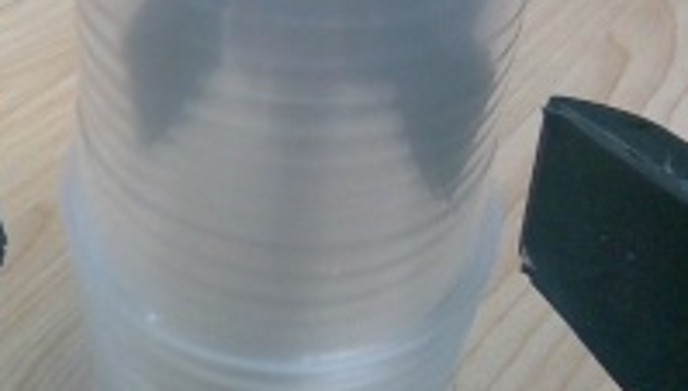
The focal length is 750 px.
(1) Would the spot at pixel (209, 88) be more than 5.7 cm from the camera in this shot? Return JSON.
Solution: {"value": true}
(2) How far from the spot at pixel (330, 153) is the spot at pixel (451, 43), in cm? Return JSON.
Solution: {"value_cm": 1.8}
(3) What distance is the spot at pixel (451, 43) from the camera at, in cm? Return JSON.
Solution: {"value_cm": 8.7}
